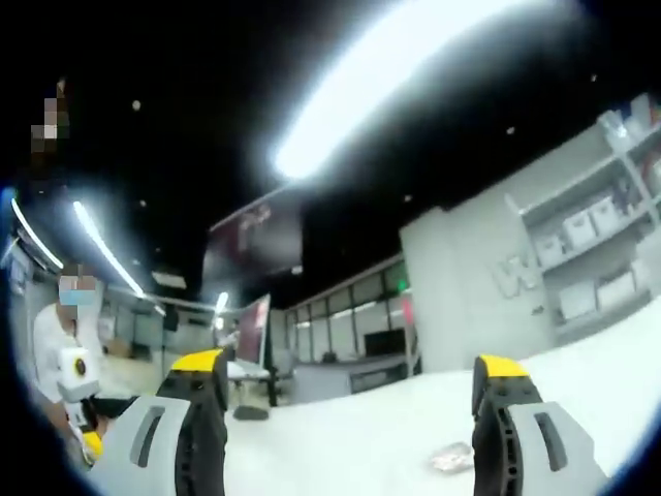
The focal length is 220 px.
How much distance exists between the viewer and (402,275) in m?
4.090

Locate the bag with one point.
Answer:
(450, 455)

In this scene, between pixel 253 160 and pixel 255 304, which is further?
pixel 253 160

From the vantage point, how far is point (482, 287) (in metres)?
2.375

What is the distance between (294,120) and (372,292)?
3604mm

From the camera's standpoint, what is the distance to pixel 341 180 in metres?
2.704

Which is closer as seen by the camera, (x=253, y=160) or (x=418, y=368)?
(x=253, y=160)

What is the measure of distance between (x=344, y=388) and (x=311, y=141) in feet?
7.717

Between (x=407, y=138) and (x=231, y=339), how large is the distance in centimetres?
530.2

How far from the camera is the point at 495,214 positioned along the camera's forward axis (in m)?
2.423

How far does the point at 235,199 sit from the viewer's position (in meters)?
2.539

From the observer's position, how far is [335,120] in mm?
1425

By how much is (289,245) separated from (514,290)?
2621 mm

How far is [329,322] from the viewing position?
5.143 meters

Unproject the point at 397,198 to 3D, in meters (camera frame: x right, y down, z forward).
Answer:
(0.741, -0.863, 3.038)

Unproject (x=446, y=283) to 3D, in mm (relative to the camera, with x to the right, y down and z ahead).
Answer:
(1327, 332, 2664)

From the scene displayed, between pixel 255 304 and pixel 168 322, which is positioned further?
pixel 168 322

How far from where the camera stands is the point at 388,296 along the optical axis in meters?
4.181
